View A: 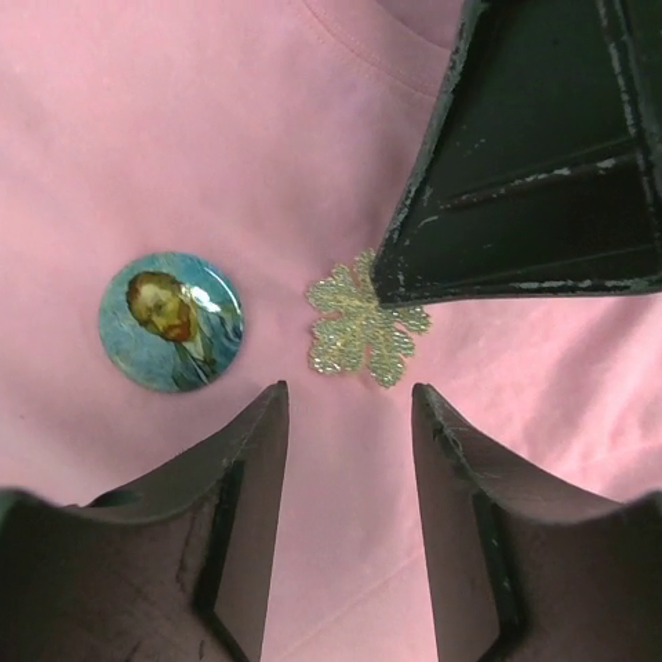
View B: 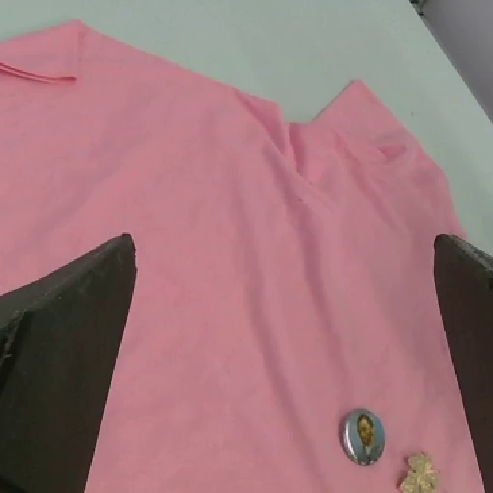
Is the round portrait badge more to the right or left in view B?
right
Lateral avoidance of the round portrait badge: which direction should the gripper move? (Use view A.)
right
